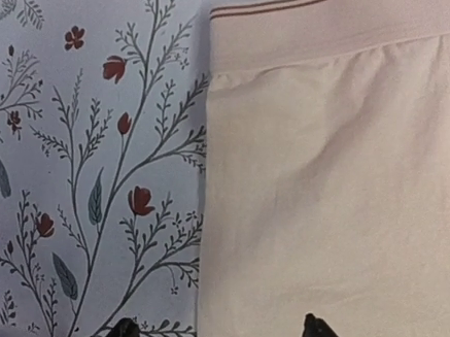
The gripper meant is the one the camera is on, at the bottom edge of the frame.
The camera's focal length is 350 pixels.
Taken left-right from the claw, the waistband is located 3.0 inches to the right.
Measured left/right from the fingertips, the cloth seen at (380, 183) sits 2.8 inches to the right.
To line up on the waistband, the camera view shows the gripper should go up.
In the wrist camera image, the vertical offset of the cloth seen at (380, 183) from the gripper's pointing line is 0.6 inches up.
